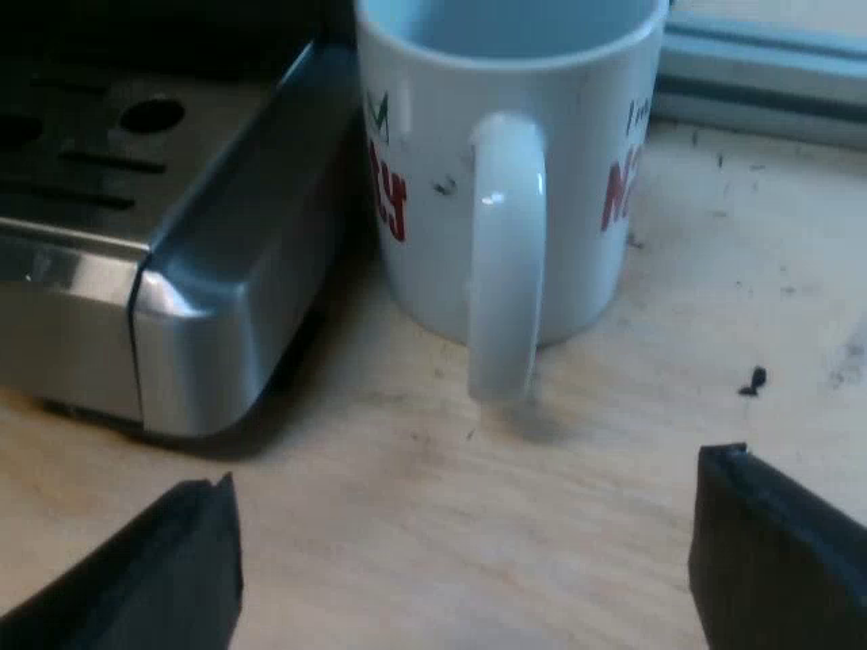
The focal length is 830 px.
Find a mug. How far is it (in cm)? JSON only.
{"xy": [501, 163], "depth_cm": 19.2}
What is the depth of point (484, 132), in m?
0.20
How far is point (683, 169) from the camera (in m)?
0.32
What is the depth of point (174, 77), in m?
0.26
